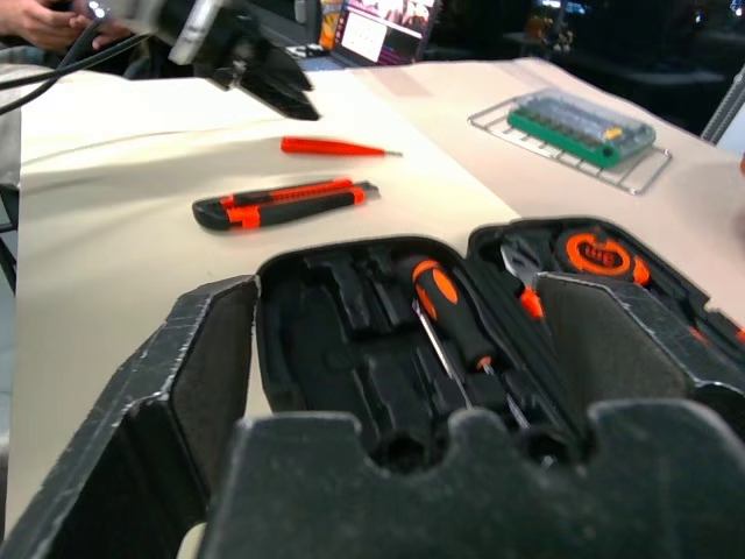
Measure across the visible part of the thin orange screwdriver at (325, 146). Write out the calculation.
Actual size ~ 11.6 cm
Opposite edges: (281, 144), (398, 151)
Apparent size = sqrt((398 - 281)**2 + (151 - 144)**2) = 117 px
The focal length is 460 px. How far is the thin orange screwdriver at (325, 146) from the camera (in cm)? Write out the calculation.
Distance from the camera = focal length * actual size / apparent size = 460 * 11.6 / 117 = 45.6 cm
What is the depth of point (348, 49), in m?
0.945
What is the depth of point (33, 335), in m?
0.247
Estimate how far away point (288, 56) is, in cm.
37.0
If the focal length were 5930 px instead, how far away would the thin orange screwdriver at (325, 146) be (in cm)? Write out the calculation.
Distance from the camera = focal length * actual size / apparent size = 5930 * 11.6 / 117 = 587.9 cm
